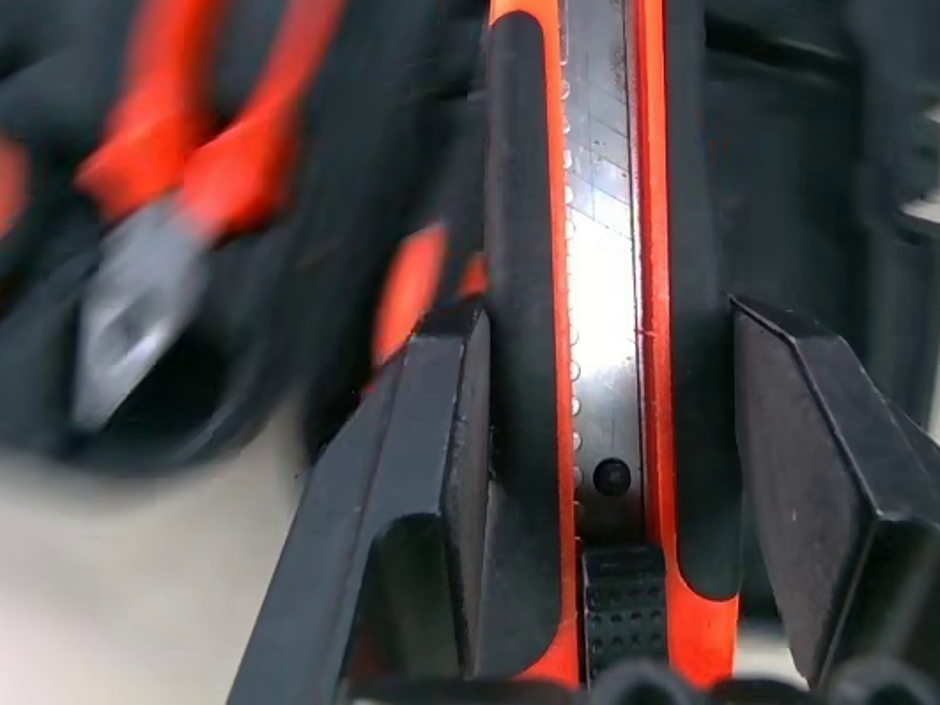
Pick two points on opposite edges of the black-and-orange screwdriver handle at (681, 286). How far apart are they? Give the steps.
Actual size ≈ 1.1 cm
Opposite edges: (642, 288), (720, 286)
Size in the image = √((720 - 642)² + (288 - 286)²) = 78 px
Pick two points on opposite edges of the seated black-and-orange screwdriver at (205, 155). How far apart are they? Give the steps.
Actual size ≈ 4.6 cm
Opposite edges: (110, 120), (286, 185)
Size in the image = √((286 - 110)² + (185 - 120)²) = 188 px
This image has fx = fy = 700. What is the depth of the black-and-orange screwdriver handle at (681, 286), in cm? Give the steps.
Depth = focal length × actual size / size in the image = 700 × 1.1 / 78 = 9.9 cm
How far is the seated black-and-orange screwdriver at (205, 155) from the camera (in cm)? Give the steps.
Depth = focal length × actual size / size in the image = 700 × 4.6 / 188 = 17.1 cm
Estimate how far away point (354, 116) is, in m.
0.163
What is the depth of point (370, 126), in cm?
16.2
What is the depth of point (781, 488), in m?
0.076
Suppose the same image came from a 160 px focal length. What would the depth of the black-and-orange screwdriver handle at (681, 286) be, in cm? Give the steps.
Depth = focal length × actual size / size in the image = 160 × 1.1 / 78 = 2.3 cm
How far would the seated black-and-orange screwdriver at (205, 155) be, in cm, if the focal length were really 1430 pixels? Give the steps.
Depth = focal length × actual size / size in the image = 1430 × 4.6 / 188 = 35.0 cm
